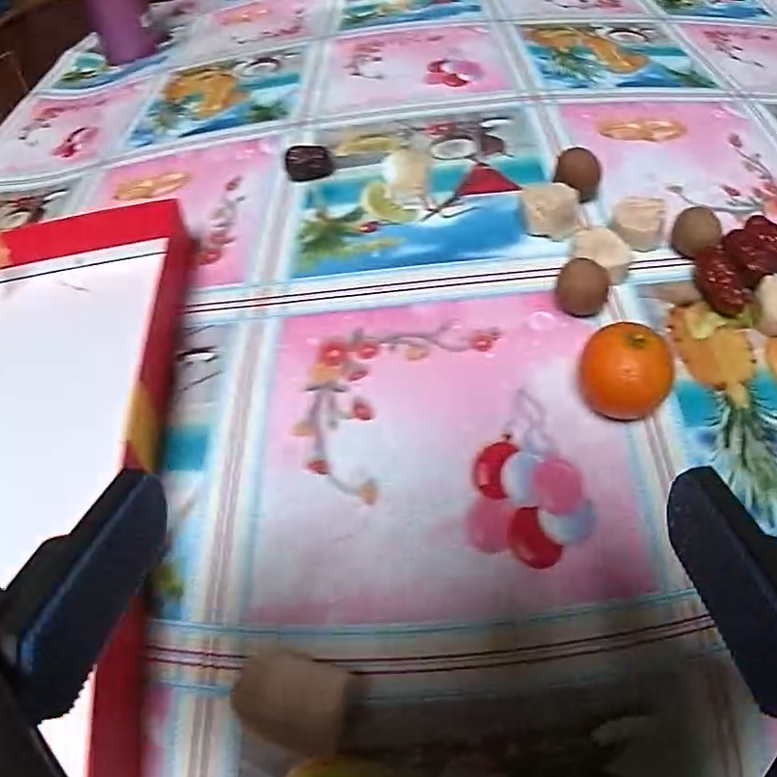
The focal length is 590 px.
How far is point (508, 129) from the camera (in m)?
0.319
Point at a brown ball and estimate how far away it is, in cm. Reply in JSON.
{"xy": [584, 282], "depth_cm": 21.2}
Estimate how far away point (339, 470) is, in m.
0.189
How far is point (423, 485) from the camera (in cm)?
18.3
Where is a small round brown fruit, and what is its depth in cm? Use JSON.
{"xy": [697, 230], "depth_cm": 22.7}
